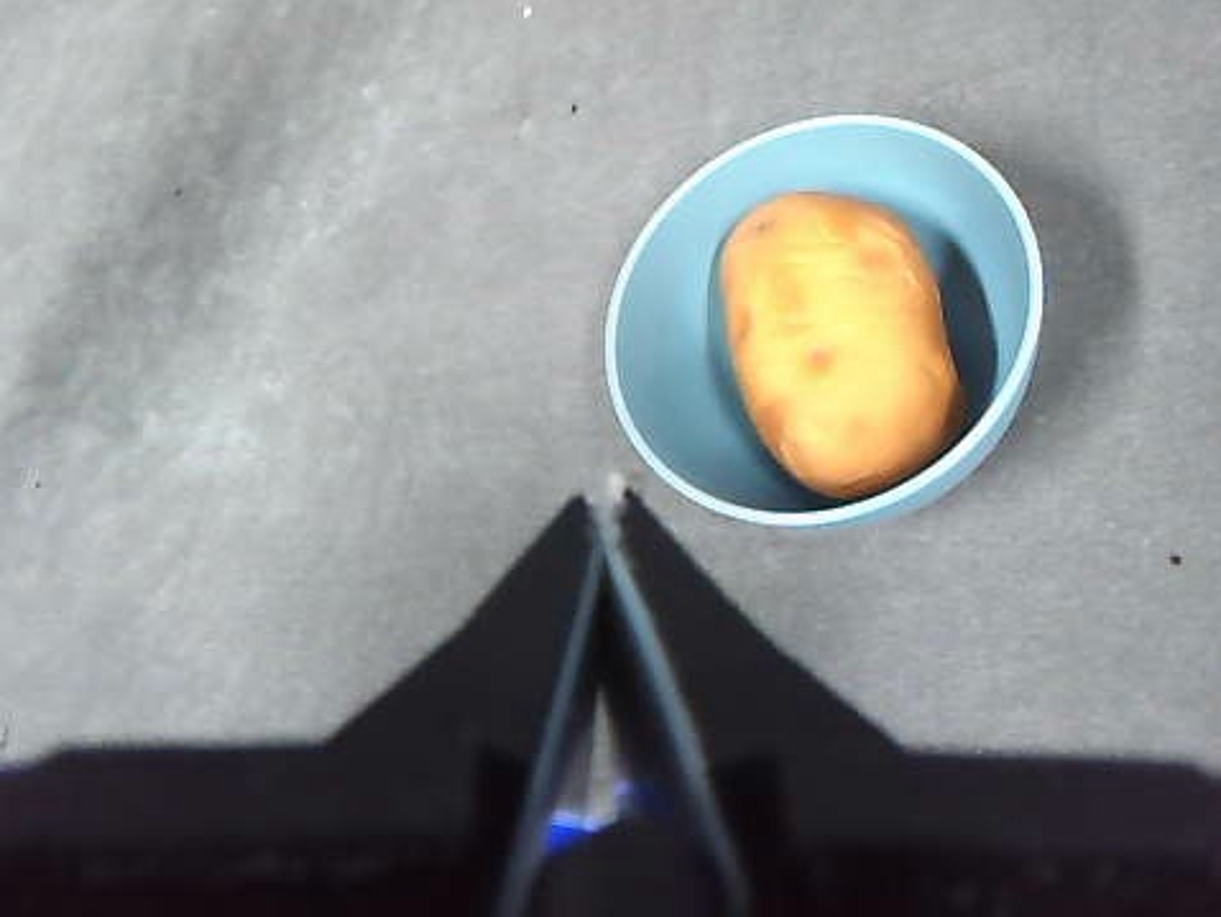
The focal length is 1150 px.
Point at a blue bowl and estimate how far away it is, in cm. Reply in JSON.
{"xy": [667, 361], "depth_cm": 34.3}
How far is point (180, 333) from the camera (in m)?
0.502
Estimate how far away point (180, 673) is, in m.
0.421
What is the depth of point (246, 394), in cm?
46.8
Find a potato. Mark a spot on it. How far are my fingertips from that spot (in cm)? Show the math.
Where the fingertips would meet: at (612, 522), depth: about 13.4 cm
Potato: at (839, 346), depth: about 29.6 cm
Ahead = object depth - fingertip depth = 29.6 - 13.4 = 16.2 cm
Right of the fingertips: about 5.8 cm
Down from the fingertips: about -1.4 cm
Straight-line distance = sqrt(ahead^2 + right^2 + down^2) = sqrt(16.2^2 + 5.8^2 + (-1.4)^2) = 17.3 cm
